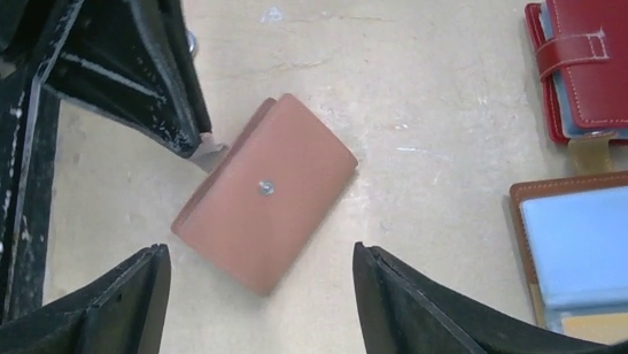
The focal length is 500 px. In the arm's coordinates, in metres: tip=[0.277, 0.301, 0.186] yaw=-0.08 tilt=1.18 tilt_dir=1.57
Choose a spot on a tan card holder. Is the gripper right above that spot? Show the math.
Tan card holder: pixel (250, 216)
Spot straight below the gripper: (317, 288)
Gap right in the picture ≈ -0.034 m
Gap up in the picture ≈ 0.037 m
Picture right, in the arm's axes = (cos(yaw), sin(yaw)) = (cos(-0.08), sin(-0.08)) = (0.997, -0.080)
Picture up, in the arm's axes = (-sin(yaw), cos(yaw)) = (0.080, 0.997)
Move = gap right × picture right + gap up × picture up = -0.034 × (0.997, -0.080) + 0.037 × (0.080, 0.997) = (-0.031, 0.040) m
Target = tip + move = (0.277, 0.301) + (-0.031, 0.040) = (0.246, 0.341) m
Length of the move = √((-0.031)² + 0.040²) = 0.051 m
Lined up (within 0.02 m)? 0.051 ≥ 0.02, so no
